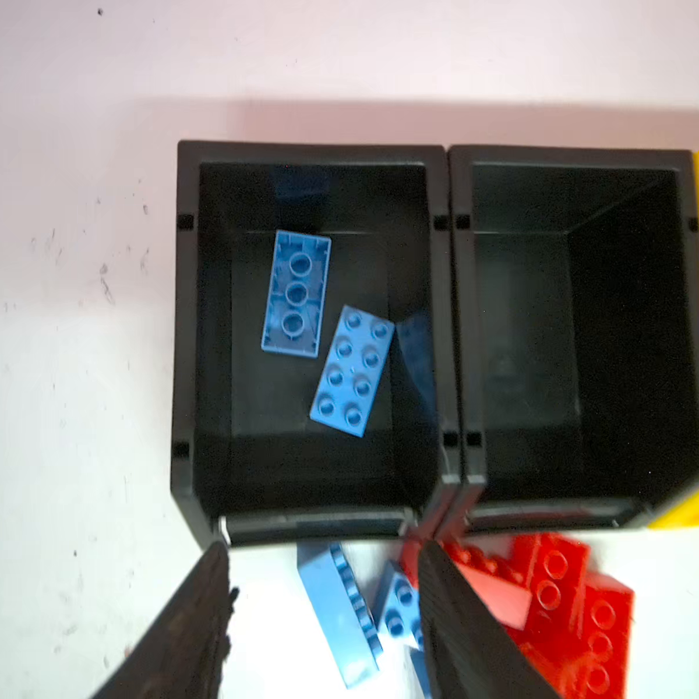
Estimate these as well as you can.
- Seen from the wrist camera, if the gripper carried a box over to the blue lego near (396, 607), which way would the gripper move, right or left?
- right
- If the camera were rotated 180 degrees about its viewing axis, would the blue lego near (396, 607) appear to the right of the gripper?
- no
